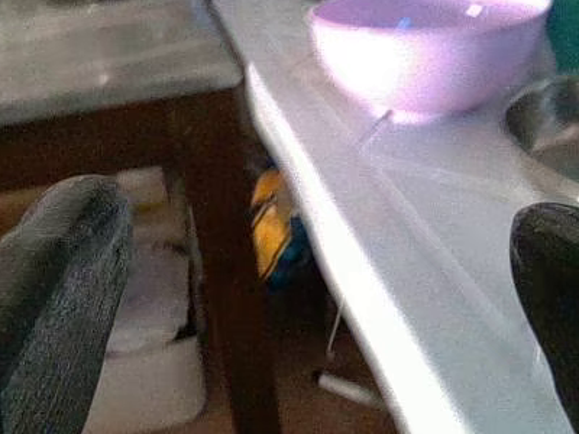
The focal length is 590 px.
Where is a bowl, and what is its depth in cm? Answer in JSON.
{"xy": [432, 44], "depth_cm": 30.5}
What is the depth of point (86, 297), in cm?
7.9
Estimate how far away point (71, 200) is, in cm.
8.7
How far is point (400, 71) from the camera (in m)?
0.325
